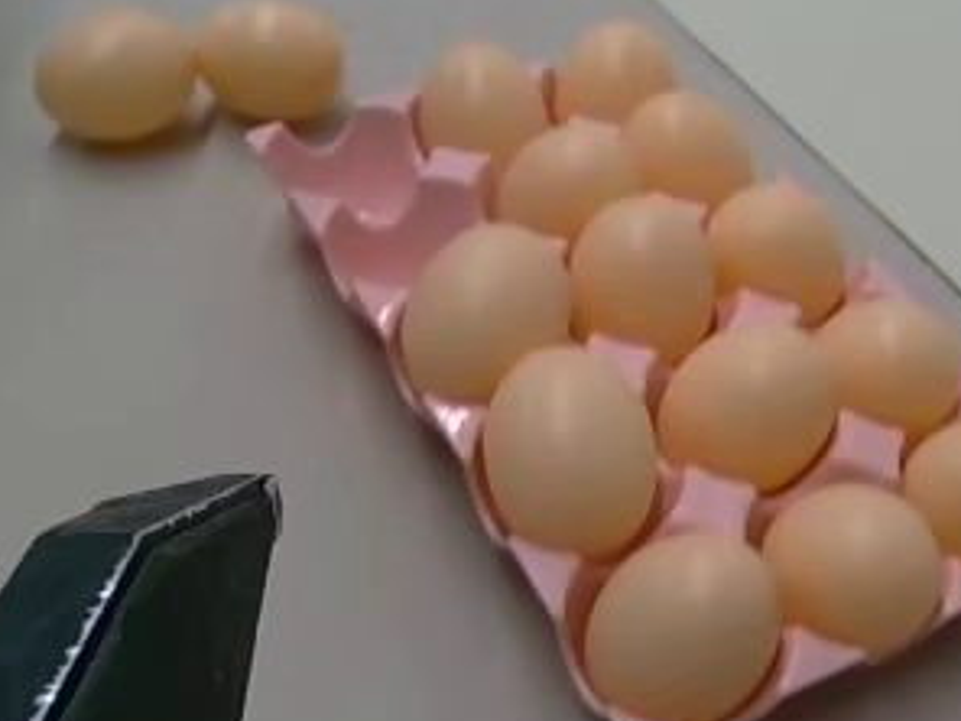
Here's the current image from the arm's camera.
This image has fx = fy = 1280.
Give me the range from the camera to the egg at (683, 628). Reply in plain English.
Roughly 0.265 m from the viewpoint.
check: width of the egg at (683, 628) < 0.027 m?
No
